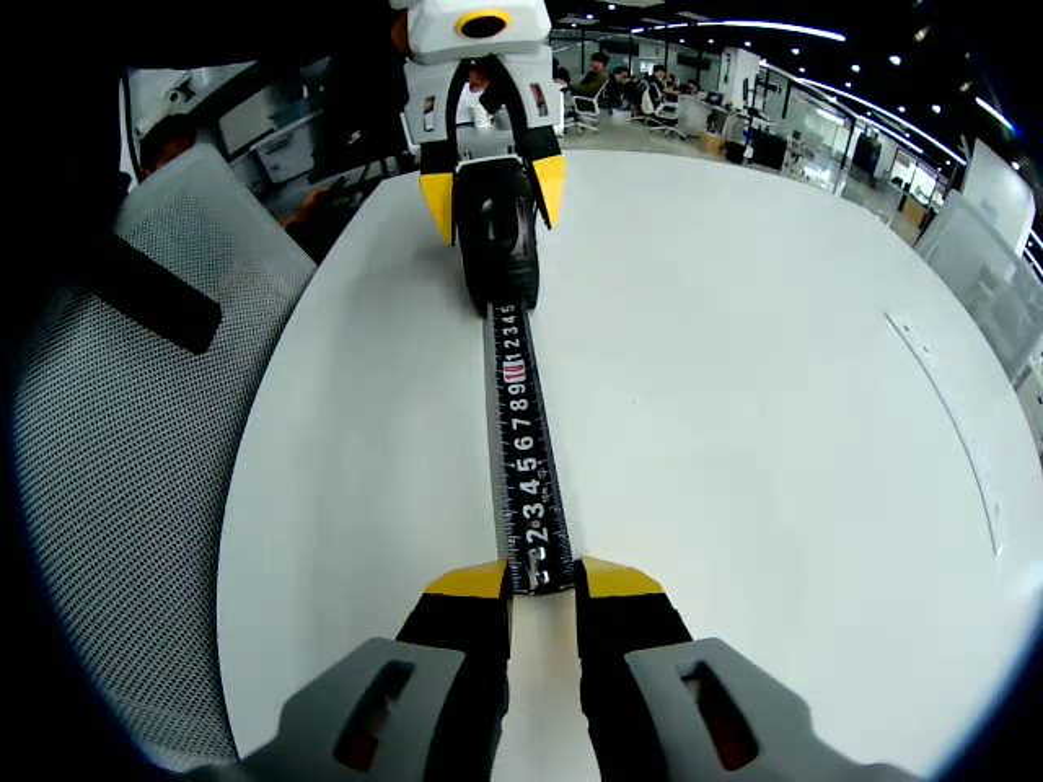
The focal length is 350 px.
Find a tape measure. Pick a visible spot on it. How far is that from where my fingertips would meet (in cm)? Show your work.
Where the fingertips would meet: at (544, 557), depth ≈ 12.5 cm
Tape measure: at (533, 533), depth ≈ 11.9 cm
Ahead = object depth − fingertip depth = 11.9 − 12.5 = -0.6 cm
Right of the fingertips ≈ -0.4 cm
Down from the fingertips ≈ -1.3 cm
Straight-line distance = √(ahead² + right² + down²) = √((-0.6)² + (-0.4)² + (-1.3)²) = 1.5 cm
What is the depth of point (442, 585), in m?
0.084
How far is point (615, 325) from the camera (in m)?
0.204
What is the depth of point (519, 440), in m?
0.145
